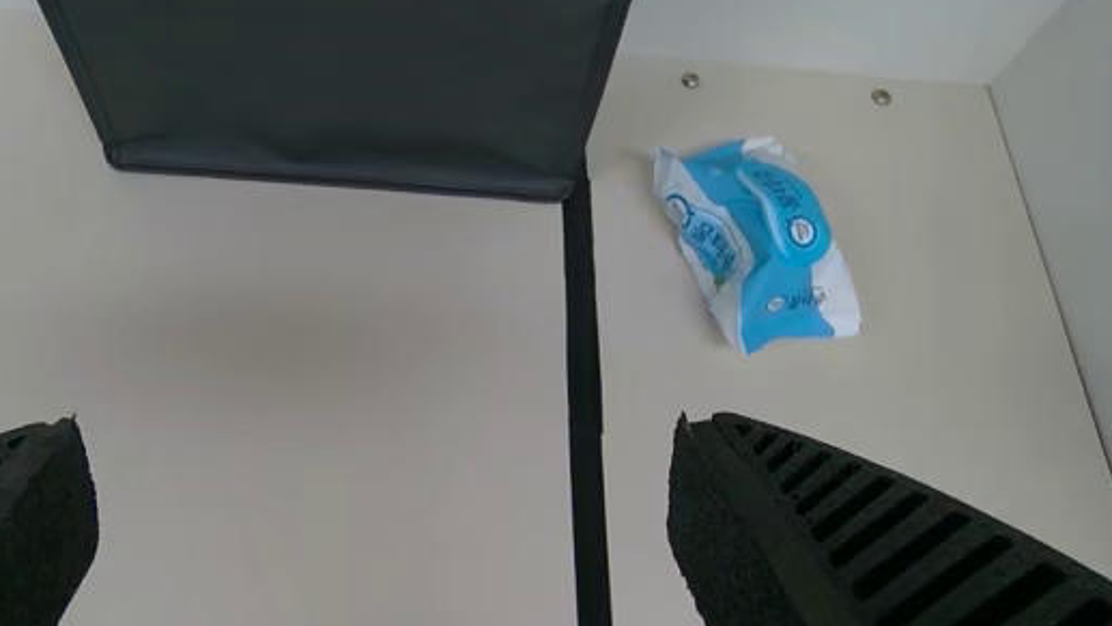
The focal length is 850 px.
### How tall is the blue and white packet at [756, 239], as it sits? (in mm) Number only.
68

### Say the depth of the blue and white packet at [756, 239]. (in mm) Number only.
466

